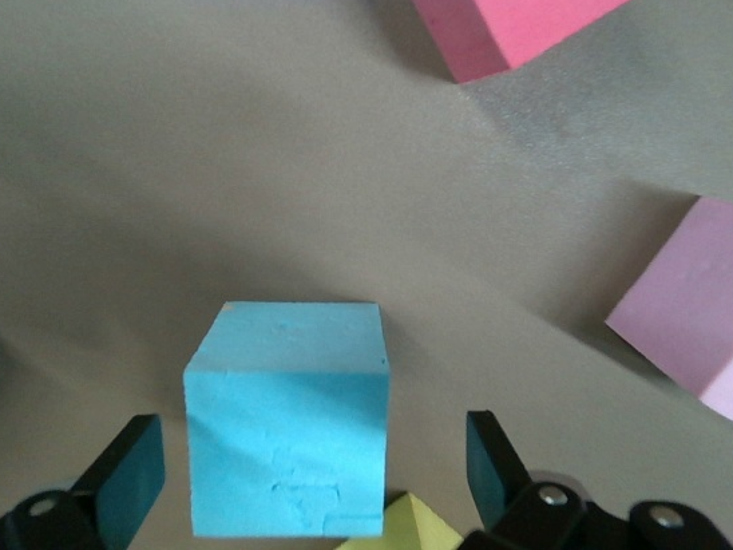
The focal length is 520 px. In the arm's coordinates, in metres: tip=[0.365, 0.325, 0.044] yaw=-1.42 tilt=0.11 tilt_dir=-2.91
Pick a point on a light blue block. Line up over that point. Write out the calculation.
Light blue block: pixel (285, 379)
Spot straight below the gripper: (315, 419)
Error right in the image ~ -0.007 m
Error up in the image ~ 0.018 m
Image right, in the arm's axes = (cos(yaw), sin(yaw)) = (cos(-1.42), sin(-1.42)) = (0.150, -0.989)
Image up, in the arm's axes = (-sin(yaw), cos(yaw)) = (0.989, 0.150)
Move = error right * image right + error up * image up = -0.007 * (0.150, -0.989) + 0.018 * (0.989, 0.150) = (0.017, 0.010) m
New position = tip + move = (0.365, 0.325) + (0.017, 0.010) = (0.382, 0.335) m
Length of the move = sqrt(0.017**2 + 0.010**2) = 0.01972 m
Lined up already (within 0.02 m)? 0.01972 < 0.02, so yes
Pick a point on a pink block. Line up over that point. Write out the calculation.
Pink block: pixel (698, 312)
Spot straight below the gripper: (315, 419)
Error right in the image ~ 0.130 m
Error up in the image ~ 0.027 m
Image right, in the arm's axes = (cos(yaw), sin(yaw)) = (cos(-1.42), sin(-1.42)) = (0.150, -0.989)
Image up, in the arm's axes = (-sin(yaw), cos(yaw)) = (0.989, 0.150)
Move = error right * image right + error up * image up = 0.130 * (0.150, -0.989) + 0.027 * (0.989, 0.150) = (0.046, -0.125) m
New position = tip + move = (0.365, 0.325) + (0.046, -0.125) = (0.411, 0.200) m
Length of the move = sqrt(0.046**2 + (-0.125)**2) = 0.133 m
Lined up already (within 0.02 m)? 0.133 >= 0.02, so no
